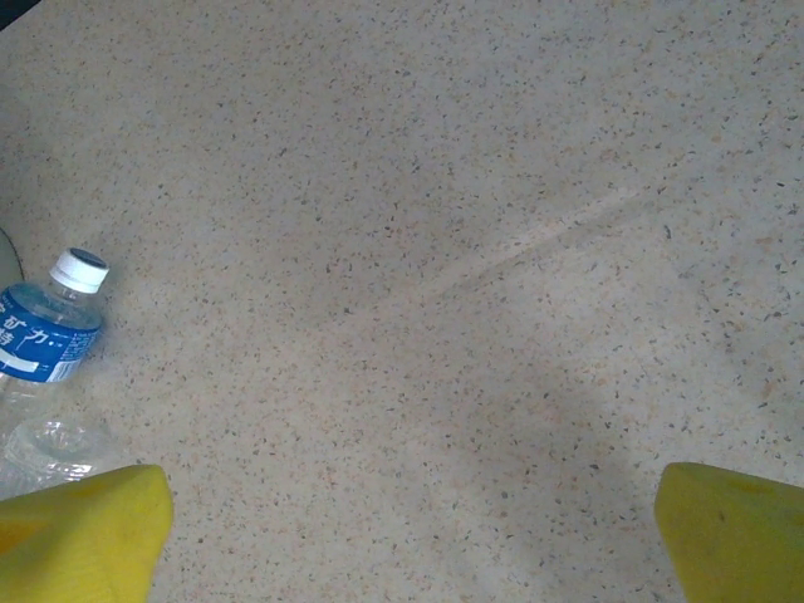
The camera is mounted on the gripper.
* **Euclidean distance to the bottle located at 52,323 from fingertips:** 33.4 cm.
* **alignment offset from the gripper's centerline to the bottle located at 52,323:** Left: 23.9 cm, then down: 8.3 cm.
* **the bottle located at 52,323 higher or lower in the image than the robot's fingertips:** Higher.
